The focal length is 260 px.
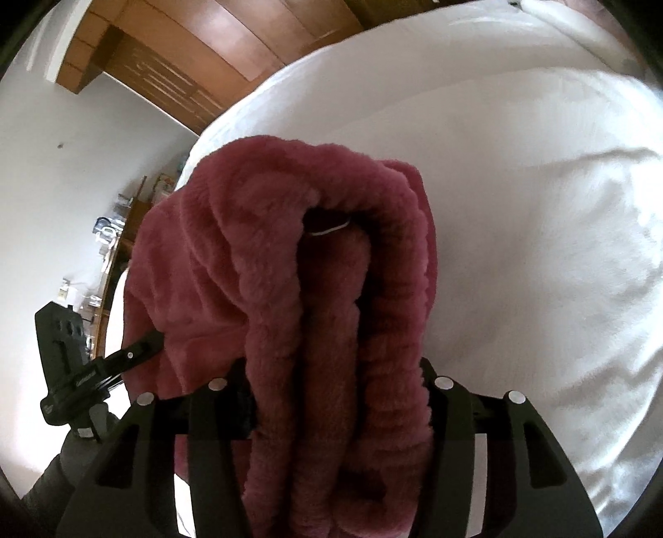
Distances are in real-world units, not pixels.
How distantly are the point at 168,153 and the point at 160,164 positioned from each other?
0.219 meters

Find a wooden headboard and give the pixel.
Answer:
[186,54]

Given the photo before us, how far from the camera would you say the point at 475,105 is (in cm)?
20.4

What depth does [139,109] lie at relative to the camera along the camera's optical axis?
2.227 metres

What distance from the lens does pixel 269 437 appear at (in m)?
0.069

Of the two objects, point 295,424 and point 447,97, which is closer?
point 295,424

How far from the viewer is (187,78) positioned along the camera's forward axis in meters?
1.738

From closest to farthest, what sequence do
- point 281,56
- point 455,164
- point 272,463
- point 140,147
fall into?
1. point 272,463
2. point 455,164
3. point 281,56
4. point 140,147

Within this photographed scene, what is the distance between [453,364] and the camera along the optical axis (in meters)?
0.162

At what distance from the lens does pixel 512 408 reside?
60 millimetres

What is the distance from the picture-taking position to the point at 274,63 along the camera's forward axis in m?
1.765

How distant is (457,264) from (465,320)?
0.044 metres

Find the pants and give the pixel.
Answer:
(331,289)

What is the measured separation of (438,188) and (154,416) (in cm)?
24.6

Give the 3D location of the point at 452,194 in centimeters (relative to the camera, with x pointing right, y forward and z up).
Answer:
(10.6, 19.8, 6.9)

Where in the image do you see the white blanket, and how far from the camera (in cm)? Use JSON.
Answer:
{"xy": [517, 248], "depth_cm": 15.6}

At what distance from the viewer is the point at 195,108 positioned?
8.480ft

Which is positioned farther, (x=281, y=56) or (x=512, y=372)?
(x=281, y=56)

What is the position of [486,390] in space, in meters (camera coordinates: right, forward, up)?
(0.110, 0.143, -0.083)

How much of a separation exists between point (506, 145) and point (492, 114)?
0.157 ft
